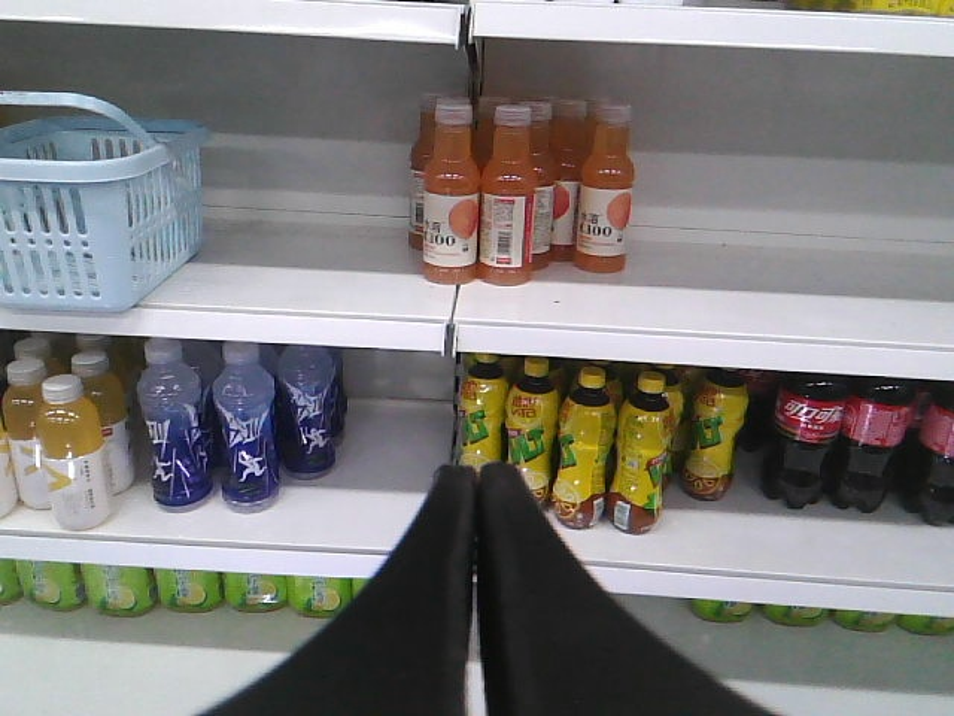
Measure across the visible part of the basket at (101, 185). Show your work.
Actual size ≈ 19.8 cm
Endpoints: (98, 311), (103, 102)
Size in the image = √((103 - 98)² + (311 - 102)²) = 209 px
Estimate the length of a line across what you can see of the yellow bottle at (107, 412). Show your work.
Actual size ≈ 18.0 cm
Endpoints: (88, 351), (130, 483)
Size in the image = √((130 - 88)² + (483 - 351)²) = 139 px
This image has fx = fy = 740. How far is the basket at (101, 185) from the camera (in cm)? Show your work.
Distance from the camera = focal length · actual size / size in the image = 740 · 19.8 / 209 = 70.1 cm
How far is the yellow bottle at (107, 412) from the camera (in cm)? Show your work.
Distance from the camera = focal length · actual size / size in the image = 740 · 18.0 / 139 = 95.8 cm
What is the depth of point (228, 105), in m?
1.021
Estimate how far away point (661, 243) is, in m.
1.044
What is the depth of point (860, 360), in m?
0.748
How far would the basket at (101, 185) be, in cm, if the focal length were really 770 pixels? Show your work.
Distance from the camera = focal length · actual size / size in the image = 770 · 19.8 / 209 = 72.9 cm
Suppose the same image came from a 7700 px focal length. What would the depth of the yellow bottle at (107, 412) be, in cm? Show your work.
Distance from the camera = focal length · actual size / size in the image = 7700 · 18.0 / 139 = 997.1 cm
